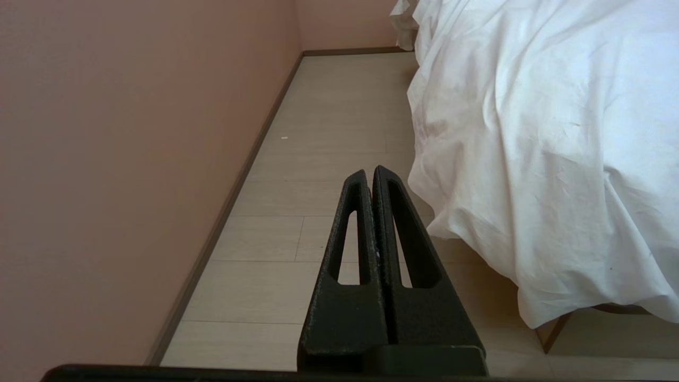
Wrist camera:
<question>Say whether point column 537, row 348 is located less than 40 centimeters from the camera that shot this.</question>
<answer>No</answer>
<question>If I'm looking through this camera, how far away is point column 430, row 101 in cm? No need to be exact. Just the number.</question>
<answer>58</answer>
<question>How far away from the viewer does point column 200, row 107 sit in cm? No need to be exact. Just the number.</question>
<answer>104</answer>
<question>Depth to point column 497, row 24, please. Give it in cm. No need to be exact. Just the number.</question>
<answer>55</answer>
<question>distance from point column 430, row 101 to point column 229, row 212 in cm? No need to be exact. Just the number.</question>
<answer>87</answer>
